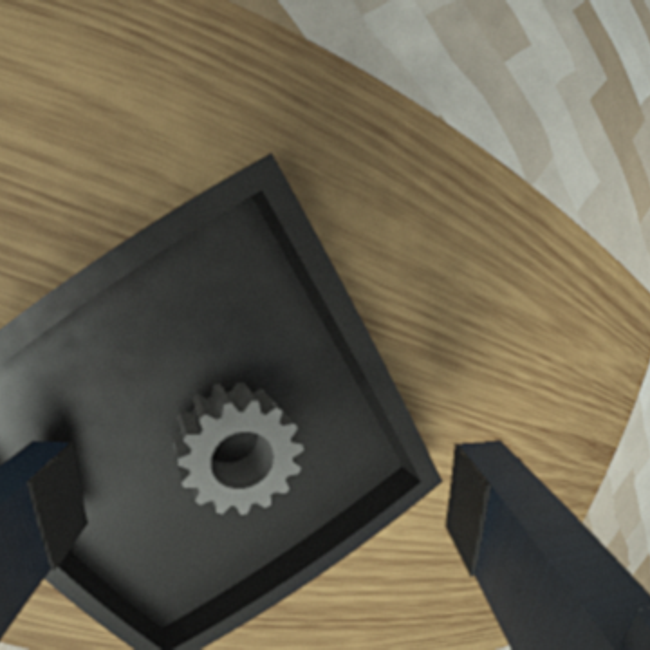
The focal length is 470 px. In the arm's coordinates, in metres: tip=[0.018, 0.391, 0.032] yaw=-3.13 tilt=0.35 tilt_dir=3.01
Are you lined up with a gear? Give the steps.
Gear: pixel (248, 470)
Where the gripper would land: (236, 452)
Gap right in the picture ≈ 0.002 m
Gap up in the picture ≈ -0.002 m
Picture right, in the arm's axes = (cos(yaw), sin(yaw)) = (cos(-3.13), sin(-3.13)) = (-1.000, -0.012)
Picture up, in the arm's axes = (-sin(yaw), cos(yaw)) = (0.012, -1.000)
Move = gap right × picture right + gap up × picture up = 0.002 × (-1.000, -0.012) + (-0.002) × (0.012, -1.000) = (-0.002, 0.002) m
Target = tip + move = (0.018, 0.391) + (-0.002, 0.002) = (0.016, 0.393) m
Length of the move = √((-0.002)² + 0.002²) = 0.003 m
Lined up (within 0.02 m)? 0.003 < 0.02, so yes
